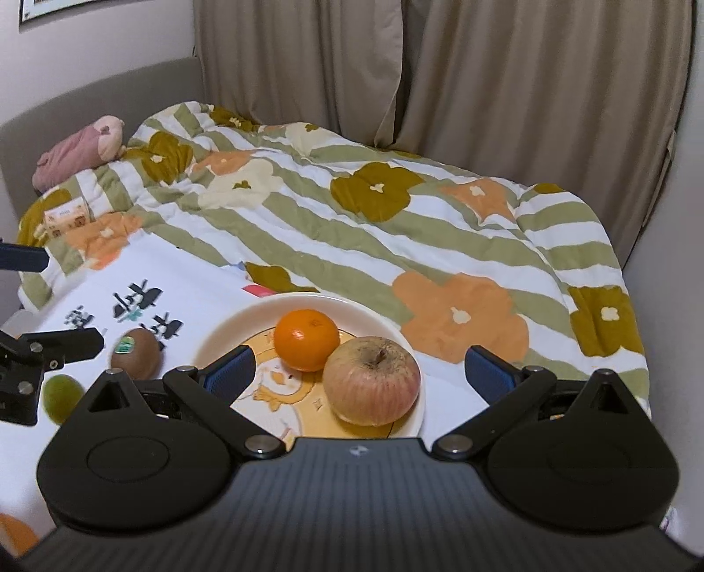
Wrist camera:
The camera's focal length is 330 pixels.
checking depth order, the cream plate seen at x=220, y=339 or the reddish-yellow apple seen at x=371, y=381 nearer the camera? reddish-yellow apple
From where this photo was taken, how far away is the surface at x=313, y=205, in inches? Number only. 33.9
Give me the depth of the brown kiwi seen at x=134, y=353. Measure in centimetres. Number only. 24.5
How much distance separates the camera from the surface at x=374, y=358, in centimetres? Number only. 23.2
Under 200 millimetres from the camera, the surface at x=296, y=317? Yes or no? No
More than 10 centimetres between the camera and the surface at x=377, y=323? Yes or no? Yes
